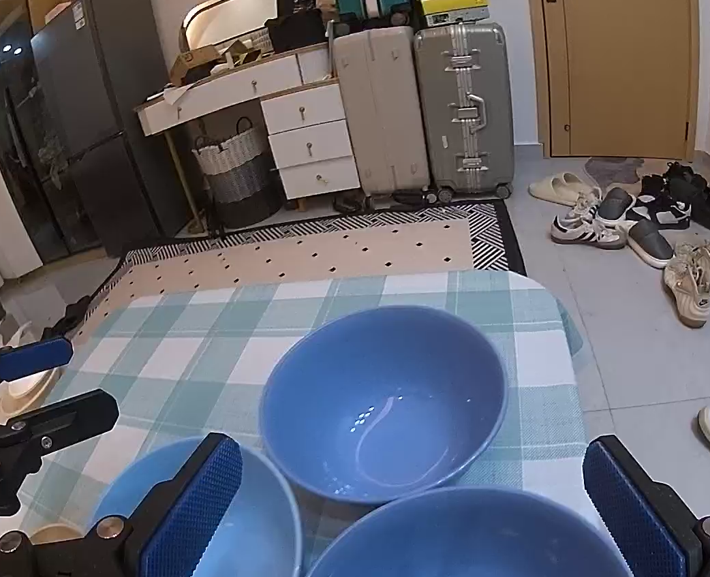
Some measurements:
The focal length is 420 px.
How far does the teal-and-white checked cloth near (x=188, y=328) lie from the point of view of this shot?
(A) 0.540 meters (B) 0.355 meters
A
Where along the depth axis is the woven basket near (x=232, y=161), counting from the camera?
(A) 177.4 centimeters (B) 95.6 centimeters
A
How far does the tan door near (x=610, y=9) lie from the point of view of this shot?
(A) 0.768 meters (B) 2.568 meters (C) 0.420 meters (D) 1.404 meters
D
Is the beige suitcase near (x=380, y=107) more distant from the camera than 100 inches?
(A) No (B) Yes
A
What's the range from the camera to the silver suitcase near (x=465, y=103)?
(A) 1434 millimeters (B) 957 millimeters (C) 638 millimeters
A
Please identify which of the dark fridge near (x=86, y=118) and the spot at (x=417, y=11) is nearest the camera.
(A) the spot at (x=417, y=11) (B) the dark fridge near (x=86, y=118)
A
